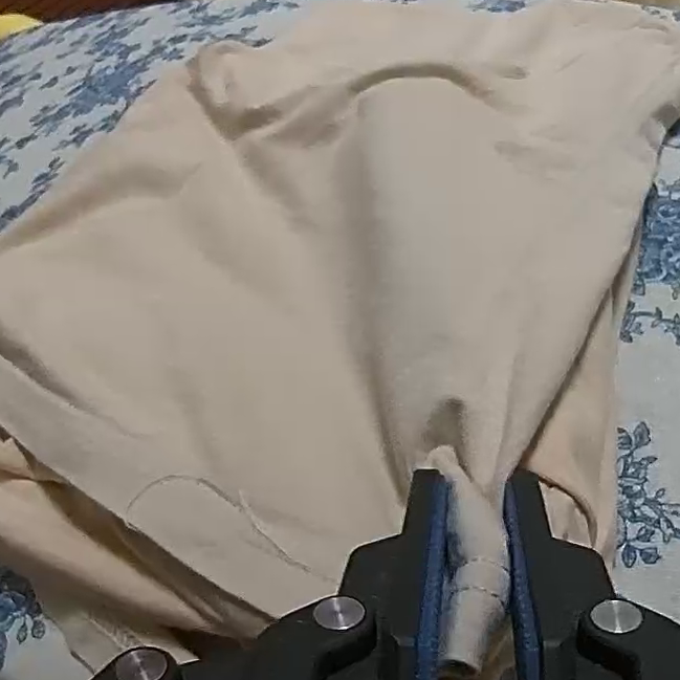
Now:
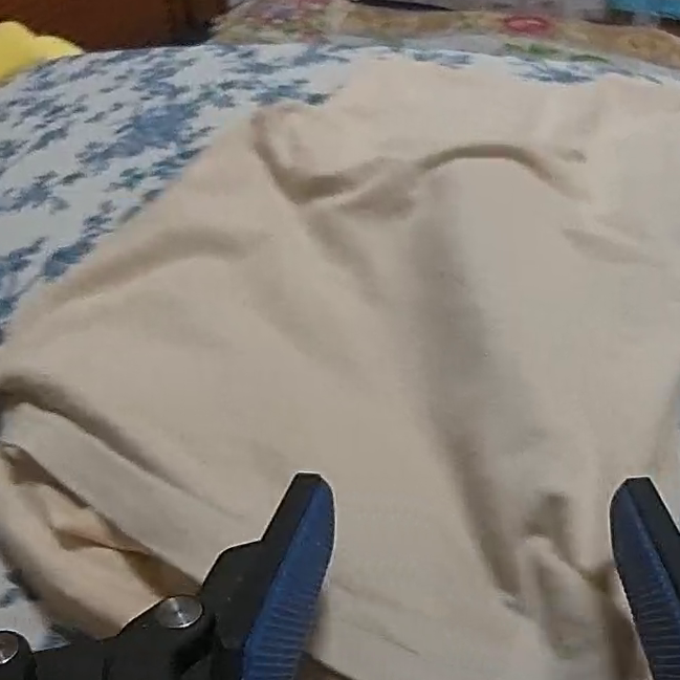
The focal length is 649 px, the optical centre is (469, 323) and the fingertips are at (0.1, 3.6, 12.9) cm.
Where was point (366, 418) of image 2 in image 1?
[284, 339]
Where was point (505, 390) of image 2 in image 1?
[411, 297]
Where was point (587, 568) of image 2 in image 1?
[486, 483]
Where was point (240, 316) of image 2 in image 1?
[170, 250]
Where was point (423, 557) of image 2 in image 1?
[330, 473]
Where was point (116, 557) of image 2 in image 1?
[36, 489]
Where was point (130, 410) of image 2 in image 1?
[56, 344]
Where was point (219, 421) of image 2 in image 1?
[140, 350]
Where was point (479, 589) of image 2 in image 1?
[383, 504]
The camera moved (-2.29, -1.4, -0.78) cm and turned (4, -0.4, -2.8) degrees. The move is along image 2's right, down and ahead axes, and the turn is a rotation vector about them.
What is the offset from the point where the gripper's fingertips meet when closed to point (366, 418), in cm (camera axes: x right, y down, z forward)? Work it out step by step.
Same point in image 1: (284, 339)
Lens distortion: small
With the camera's turn undone = (284, 339) rotated by (-4, 0.4, 2.8) degrees = (287, 375)
Shift in x = 287 - 366 = -79 px
Pixels from centre = 287 - 469 = -182 px
Depth = (focal length · move right - pixels from centre · move ahead) / shift = (649 · (-2.29) - (-182) · (-0.78)) / (-79) = (-1486.21 - 141.96) / (-79) = -1628.17 / (-79) = 20.6 cm
Right of the camera = (x - centre x) · depth / focal length = (366 - 469) · 20.6 / 649 = -3.3 cm
Down from the camera = (y - centre y) · depth / focal length = (418 - 323) · 20.6 / 649 = 3.0 cm
Offset = (right, down, depth) - fingertips = (-3.3, 3.0, 20.6) - (0.1, 3.6, 12.9) = (-3.4, -0.6, 7.7) cm
Between the fingers? no
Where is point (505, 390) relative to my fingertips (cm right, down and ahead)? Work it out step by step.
Same point in image 1: (411, 297)
Lens distortion: small
With the camera's turn undone = (411, 297) rotated by (-4, 0.4, 2.8) degrees = (416, 340)
Shift in x = 416 - 505 = -89 px
Pixels from centre = 416 - 469 = -53 px
Depth = (focal length · move right - pixels from centre · move ahead) / shift = (649 · (-2.29) - (-53) · (-0.78)) / (-89) = (-1486.21 - 41.34) / (-89) = -1527.55 / (-89) = 17.2 cm
Right of the camera = (x - centre x) · depth / focal length = (505 - 469) · 17.2 / 649 = 1.0 cm
Down from the camera = (y - centre y) · depth / focal length = (390 - 323) · 17.2 / 649 = 1.8 cm
Offset = (right, down, depth) - fingertips = (1.0, 1.8, 17.2) - (0.1, 3.6, 12.9) = (0.9, -1.8, 4.3) cm
Between the fingers? no
